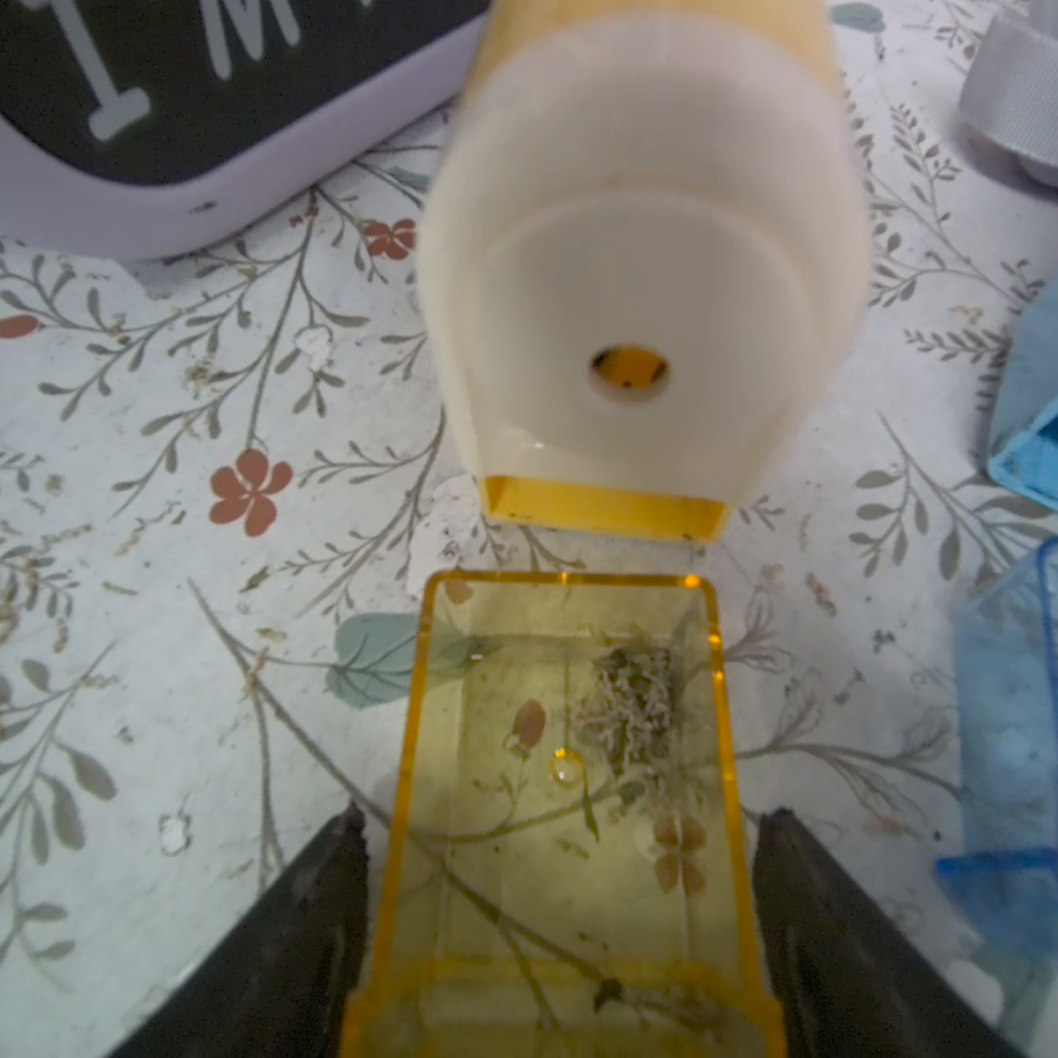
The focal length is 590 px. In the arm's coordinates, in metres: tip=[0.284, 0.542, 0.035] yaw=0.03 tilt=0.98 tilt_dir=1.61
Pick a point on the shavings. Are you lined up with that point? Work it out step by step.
Shavings: at (627, 707)
Where the gripper would land if it went straight down: (568, 857)
Gap right in the picture ≈ 0.011 m
Gap up in the picture ≈ 0.024 m
Picture right, in the arm's axes = (cos(yaw), sin(yaw)) = (cos(0.03), sin(0.03)) = (1.000, 0.030)
Picture up, in the arm's axes = (-sin(yaw), cos(yaw)) = (-0.030, 1.000)
Move = gap right · picture right + gap up · picture up = 0.011 · (1.000, 0.030) + 0.024 · (-0.030, 1.000) = (0.010, 0.024) m
Goal = tip + move = (0.284, 0.542) + (0.010, 0.024) = (0.294, 0.566) m
Length of the move = √(0.010² + 0.024²) = 0.026 m
Lined up (within 0.02 m)? 0.026 ≥ 0.02, so no
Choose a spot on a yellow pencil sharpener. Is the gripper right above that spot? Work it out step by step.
Yellow pencil sharpener: at (641, 275)
Where the gripper would land if it went straight down: (568, 857)
Gap right in the picture ≈ 0.007 m
Gap up in the picture ≈ 0.041 m
Picture right, in the arm's axes = (cos(yaw), sin(yaw)) = (cos(0.03), sin(0.03)) = (1.000, 0.030)
Picture up, in the arm's axes = (-sin(yaw), cos(yaw)) = (-0.030, 1.000)
Move = gap right · picture right + gap up · picture up = 0.007 · (1.000, 0.030) + 0.041 · (-0.030, 1.000) = (0.006, 0.041) m
Goal = tip + move = (0.284, 0.542) + (0.006, 0.041) = (0.290, 0.583) m
Length of the move = √(0.006² + 0.041²) = 0.041 m
Lined up (within 0.02 m)? 0.041 ≥ 0.02, so no
